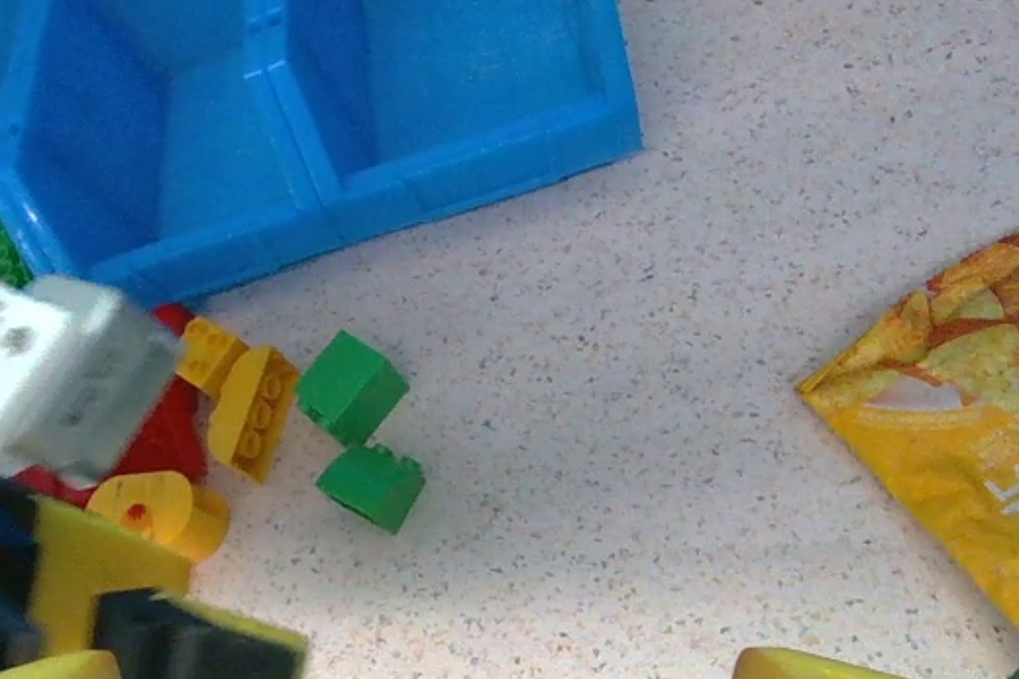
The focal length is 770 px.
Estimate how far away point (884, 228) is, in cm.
32.9
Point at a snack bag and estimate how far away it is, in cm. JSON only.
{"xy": [931, 397], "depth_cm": 27.1}
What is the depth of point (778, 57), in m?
0.384
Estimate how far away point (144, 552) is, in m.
0.254
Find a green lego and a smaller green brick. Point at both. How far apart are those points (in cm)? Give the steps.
Green lego: pixel (352, 387), depth: about 35.2 cm
Smaller green brick: pixel (374, 481), depth: about 33.3 cm
Gap in the image plane: about 4.3 cm
Depth gap = 35.2 - 33.3 = 1.9 cm
Total distance = sqrt(gap in the image plane^2 + depth gap^2) = sqrt(4.3^2 + 1.9^2) = 4.7 cm
